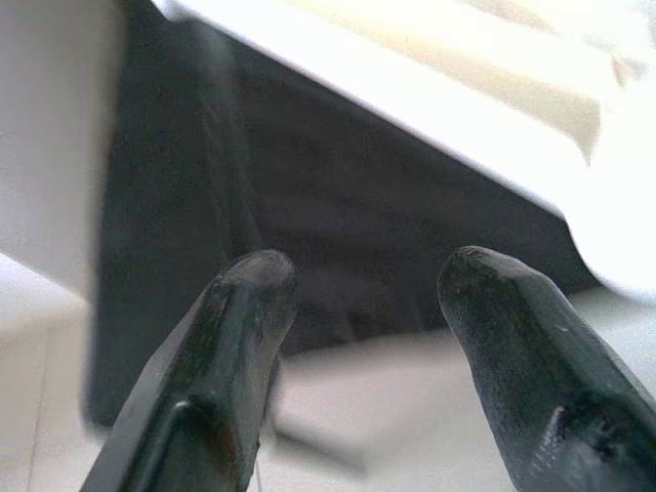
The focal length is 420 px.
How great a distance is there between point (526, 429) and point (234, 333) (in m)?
0.047

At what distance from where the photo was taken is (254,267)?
8.3 cm

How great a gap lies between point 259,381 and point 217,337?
0.043ft

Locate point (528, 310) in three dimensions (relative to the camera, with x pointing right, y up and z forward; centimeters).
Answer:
(3.3, -1.1, 6.8)

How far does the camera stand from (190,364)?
0.060m

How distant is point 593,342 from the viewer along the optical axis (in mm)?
61

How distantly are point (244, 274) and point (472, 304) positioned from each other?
45mm

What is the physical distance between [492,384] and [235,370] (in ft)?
0.143

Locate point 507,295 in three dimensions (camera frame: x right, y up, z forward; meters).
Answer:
(0.032, -0.009, 0.073)

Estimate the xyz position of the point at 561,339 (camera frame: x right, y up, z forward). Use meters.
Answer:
(0.035, -0.014, 0.062)

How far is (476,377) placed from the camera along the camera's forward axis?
0.257 ft

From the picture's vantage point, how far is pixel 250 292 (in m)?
0.073

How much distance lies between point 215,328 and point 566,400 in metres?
0.052

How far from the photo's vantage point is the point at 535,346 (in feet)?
0.208

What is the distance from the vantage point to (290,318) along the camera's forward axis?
3.58 inches

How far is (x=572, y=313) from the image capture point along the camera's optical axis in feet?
0.219

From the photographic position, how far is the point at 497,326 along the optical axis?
72mm

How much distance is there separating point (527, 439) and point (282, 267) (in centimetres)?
5.5
